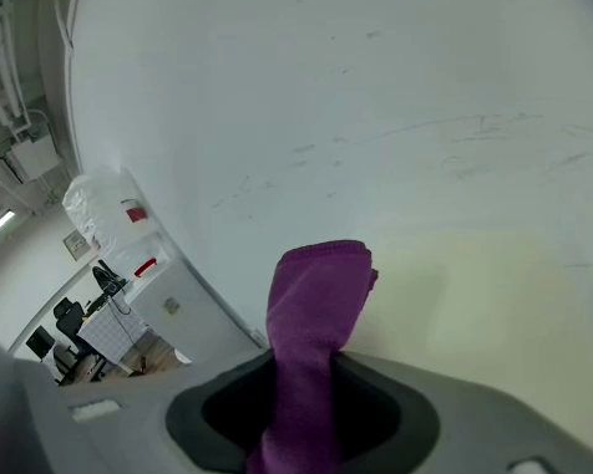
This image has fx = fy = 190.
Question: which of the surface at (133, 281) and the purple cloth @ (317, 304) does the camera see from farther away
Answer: I think the surface at (133, 281).

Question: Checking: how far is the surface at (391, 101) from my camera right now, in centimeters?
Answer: About 16.1 cm from the camera.

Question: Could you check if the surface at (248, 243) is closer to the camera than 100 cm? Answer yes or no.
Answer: yes

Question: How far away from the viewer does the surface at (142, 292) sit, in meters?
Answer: About 0.602 m.

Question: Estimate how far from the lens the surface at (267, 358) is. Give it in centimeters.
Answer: 8.7 cm or so.

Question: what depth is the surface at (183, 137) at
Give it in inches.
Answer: Looks like 13.5 in.

